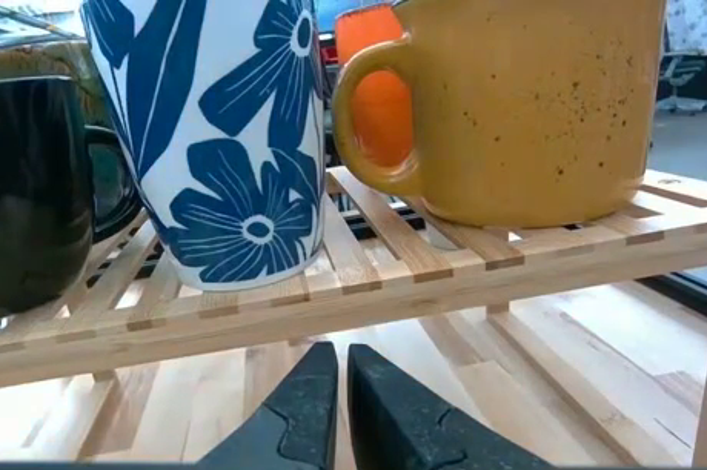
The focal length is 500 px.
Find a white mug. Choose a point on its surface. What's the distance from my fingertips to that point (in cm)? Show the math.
Where the fingertips would meet: at (342, 364), depth ≈ 10.9 cm
White mug: at (220, 139), depth ≈ 17.3 cm
Ahead = object depth - fingertip depth = 17.3 - 10.9 = 6.4 cm
Right of the fingertips ≈ -3.6 cm
Down from the fingertips ≈ -6.7 cm
Total distance = sqrt(ahead^2 + right^2 + down^2) = sqrt(6.4^2 + (-3.6)^2 + (-6.7)^2) = 9.9 cm
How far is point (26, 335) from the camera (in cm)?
19.0
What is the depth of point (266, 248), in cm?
19.4
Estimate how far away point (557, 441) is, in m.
0.318
